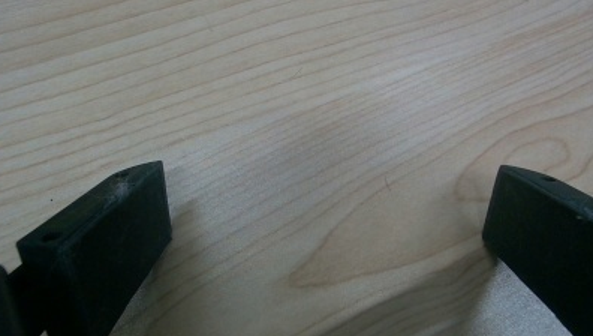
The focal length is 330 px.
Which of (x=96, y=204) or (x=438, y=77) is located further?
(x=438, y=77)

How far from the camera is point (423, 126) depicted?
0.113 m

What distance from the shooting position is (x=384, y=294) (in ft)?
0.299

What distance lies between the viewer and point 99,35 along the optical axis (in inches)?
5.16

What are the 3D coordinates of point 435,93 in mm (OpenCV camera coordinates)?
(51, -27, 119)

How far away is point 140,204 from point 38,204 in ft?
0.176

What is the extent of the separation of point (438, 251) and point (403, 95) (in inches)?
2.22

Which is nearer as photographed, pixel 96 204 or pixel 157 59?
pixel 96 204

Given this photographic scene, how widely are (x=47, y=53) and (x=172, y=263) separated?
0.333 ft

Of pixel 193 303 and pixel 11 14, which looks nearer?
pixel 193 303

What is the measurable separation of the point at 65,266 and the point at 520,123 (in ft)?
0.447

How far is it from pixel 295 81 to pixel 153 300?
0.281ft

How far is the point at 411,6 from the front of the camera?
13.8 cm

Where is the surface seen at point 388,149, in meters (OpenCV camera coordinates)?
(0.031, -0.006, 0.110)

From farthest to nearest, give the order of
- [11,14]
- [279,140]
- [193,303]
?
[11,14] > [279,140] > [193,303]

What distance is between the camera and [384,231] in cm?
9.8

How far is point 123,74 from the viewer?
0.123 metres

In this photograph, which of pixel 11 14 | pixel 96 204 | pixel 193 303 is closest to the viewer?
pixel 96 204

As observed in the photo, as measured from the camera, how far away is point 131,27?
0.133 m

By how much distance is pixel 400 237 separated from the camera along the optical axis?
98 millimetres

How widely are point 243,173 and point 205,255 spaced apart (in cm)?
2.8

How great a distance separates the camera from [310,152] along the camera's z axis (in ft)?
0.360

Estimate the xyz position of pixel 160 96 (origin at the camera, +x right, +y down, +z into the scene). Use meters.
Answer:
(-0.050, -0.026, 0.119)
